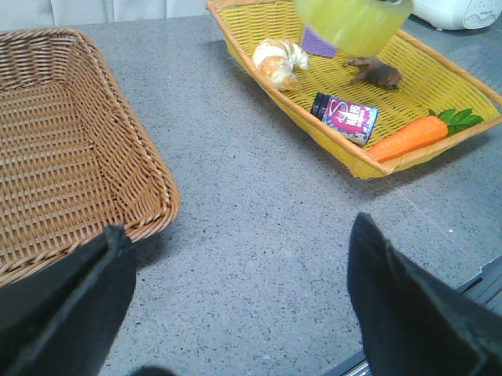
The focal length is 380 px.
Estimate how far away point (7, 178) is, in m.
0.37
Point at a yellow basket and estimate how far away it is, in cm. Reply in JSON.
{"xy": [434, 84], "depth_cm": 58.5}
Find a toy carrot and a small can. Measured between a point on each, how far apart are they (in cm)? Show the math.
Toy carrot: at (429, 129), depth ~ 47.9 cm
Small can: at (353, 119), depth ~ 46.6 cm
Offset across the image ~ 9.8 cm
Depth offset = 47.9 - 46.6 = 1.3 cm
Total distance = sqrt(offset across the image**2 + depth offset**2) = sqrt(9.8**2 + 1.3**2) = 9.9 cm
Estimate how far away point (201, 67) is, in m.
0.60
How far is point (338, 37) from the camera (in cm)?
37.8
